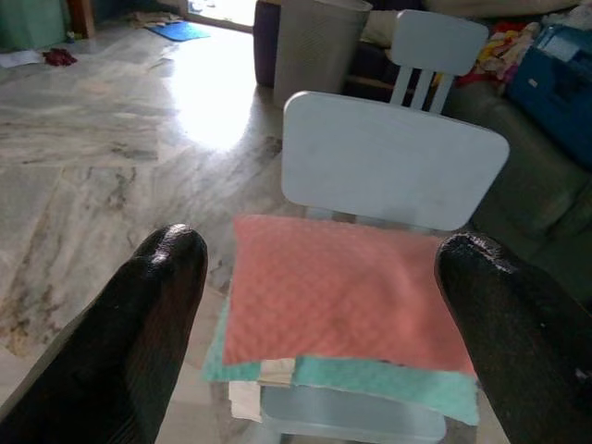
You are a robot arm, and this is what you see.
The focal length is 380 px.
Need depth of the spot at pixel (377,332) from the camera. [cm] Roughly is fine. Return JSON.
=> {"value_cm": 51}
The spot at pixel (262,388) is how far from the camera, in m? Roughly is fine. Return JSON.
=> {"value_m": 0.56}
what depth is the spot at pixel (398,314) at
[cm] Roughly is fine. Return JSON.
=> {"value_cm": 52}
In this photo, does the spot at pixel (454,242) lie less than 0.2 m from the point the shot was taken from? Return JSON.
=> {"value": true}
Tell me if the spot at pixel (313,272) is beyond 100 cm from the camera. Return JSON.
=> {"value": false}
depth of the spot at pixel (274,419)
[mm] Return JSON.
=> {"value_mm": 546}
